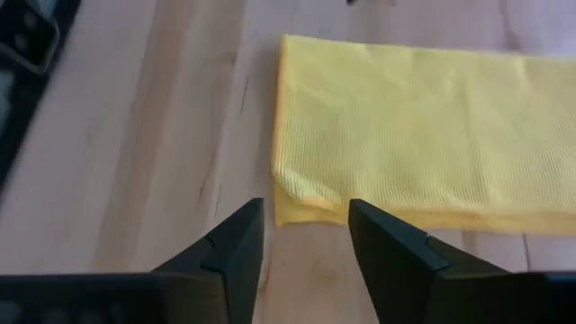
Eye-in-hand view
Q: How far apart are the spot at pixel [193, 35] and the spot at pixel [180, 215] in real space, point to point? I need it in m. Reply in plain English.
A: 0.149 m or so.
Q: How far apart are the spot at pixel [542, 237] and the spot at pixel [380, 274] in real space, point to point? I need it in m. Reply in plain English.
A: 0.197 m or so.
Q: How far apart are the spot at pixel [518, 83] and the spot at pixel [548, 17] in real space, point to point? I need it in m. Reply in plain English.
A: 0.083 m or so.
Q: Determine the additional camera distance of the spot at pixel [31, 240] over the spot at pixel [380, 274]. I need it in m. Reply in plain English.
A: Close to 0.106 m.
